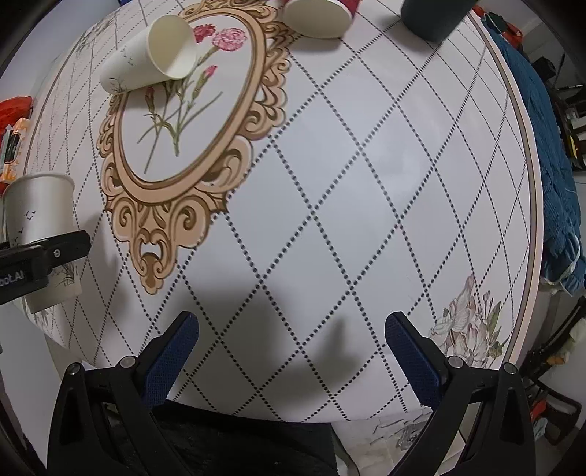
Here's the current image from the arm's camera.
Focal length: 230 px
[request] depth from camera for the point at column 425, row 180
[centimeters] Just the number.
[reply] 18.4
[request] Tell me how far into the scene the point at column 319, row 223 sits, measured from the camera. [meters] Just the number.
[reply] 0.191
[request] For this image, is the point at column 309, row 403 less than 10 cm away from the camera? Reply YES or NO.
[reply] NO
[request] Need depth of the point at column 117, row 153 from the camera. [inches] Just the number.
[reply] 7.5
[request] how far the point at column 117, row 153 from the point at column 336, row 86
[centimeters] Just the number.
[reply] 25.5
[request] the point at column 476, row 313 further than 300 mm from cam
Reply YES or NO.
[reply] NO
